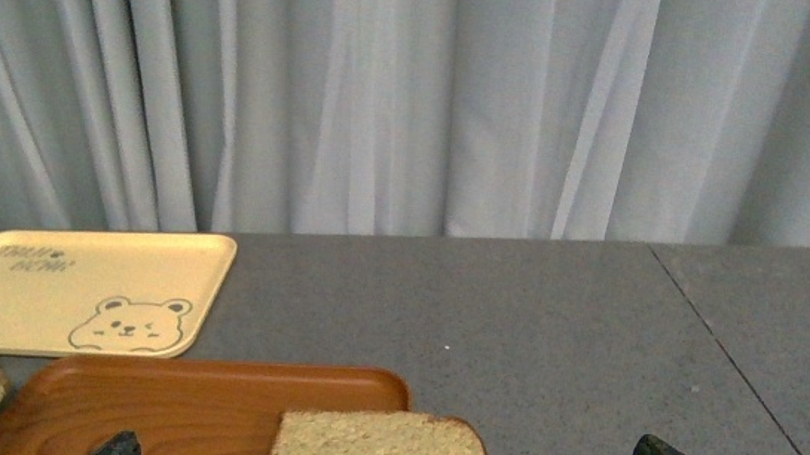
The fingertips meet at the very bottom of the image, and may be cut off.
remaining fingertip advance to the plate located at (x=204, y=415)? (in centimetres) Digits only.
27.9
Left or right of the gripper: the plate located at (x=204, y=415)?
left
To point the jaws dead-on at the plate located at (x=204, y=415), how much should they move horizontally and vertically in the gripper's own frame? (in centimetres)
left 11.1; down 22.2
